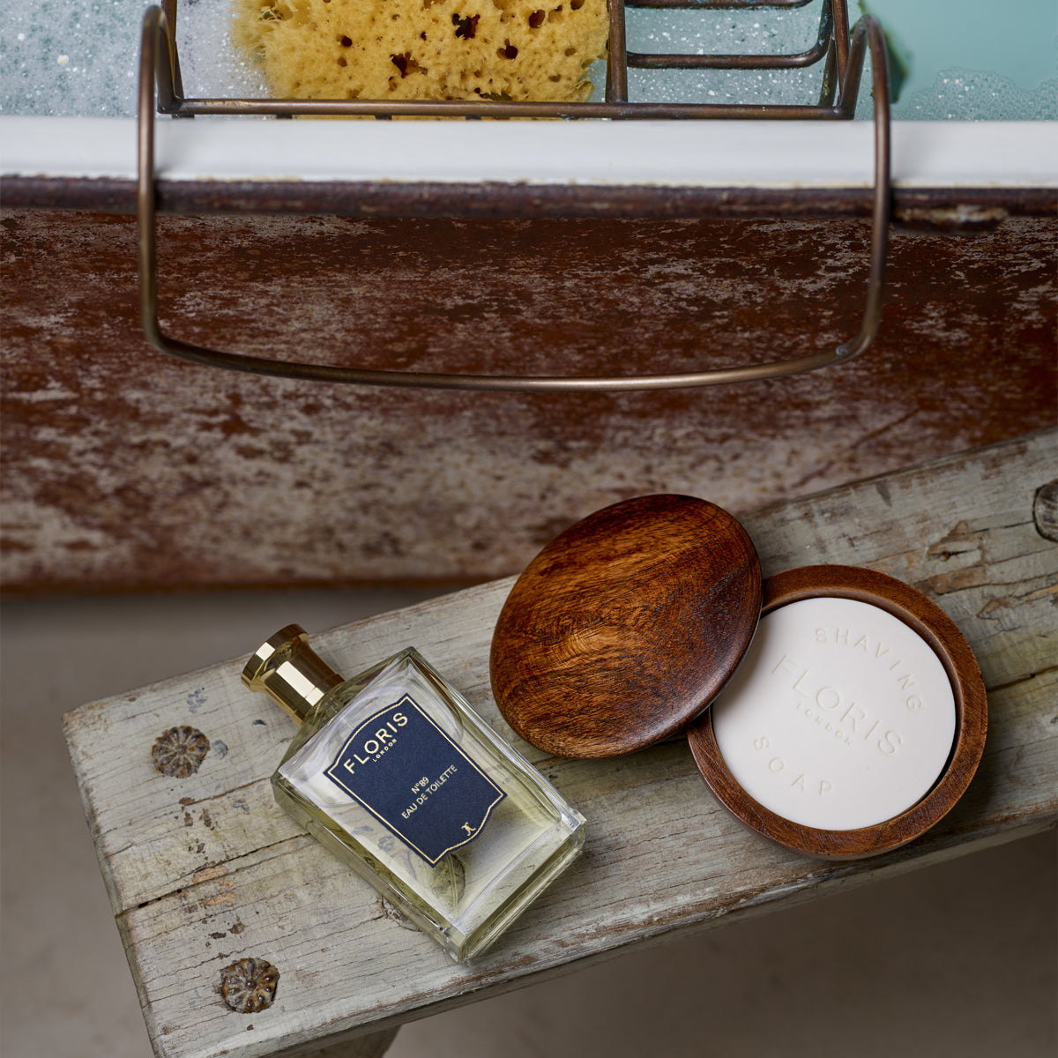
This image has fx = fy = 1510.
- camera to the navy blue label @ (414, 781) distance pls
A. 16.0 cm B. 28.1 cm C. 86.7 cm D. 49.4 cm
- D.
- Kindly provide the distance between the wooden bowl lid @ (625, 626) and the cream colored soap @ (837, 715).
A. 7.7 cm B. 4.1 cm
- A.
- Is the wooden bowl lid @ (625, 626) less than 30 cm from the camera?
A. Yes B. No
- B.
